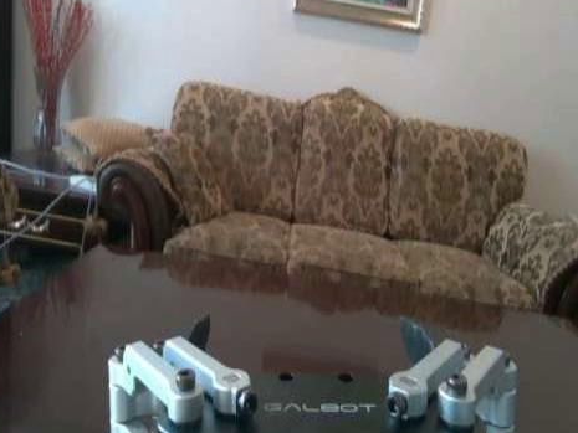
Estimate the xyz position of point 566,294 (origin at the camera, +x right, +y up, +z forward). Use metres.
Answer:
(1.190, -0.251, 1.756)

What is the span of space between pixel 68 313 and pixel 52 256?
1.217 metres

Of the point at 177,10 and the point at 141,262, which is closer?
the point at 141,262

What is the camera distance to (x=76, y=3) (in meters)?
2.502

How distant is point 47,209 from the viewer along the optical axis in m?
1.847

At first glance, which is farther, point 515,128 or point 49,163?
point 515,128

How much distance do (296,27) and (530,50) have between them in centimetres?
148.1

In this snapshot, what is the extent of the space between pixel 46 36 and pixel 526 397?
9.005ft

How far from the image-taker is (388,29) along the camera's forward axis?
2.539 m

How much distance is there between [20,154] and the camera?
238.5 centimetres

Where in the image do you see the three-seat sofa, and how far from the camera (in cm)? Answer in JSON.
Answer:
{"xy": [343, 202], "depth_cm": 231.6}

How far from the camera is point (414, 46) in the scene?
8.351 ft

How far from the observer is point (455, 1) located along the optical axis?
249.7 centimetres

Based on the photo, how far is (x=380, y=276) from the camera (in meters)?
1.742

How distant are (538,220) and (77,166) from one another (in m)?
2.396

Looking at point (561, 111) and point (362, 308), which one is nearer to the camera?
point (362, 308)

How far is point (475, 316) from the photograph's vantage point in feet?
4.273

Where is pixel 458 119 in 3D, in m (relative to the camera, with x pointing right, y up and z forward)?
(1.083, 0.473, 2.593)
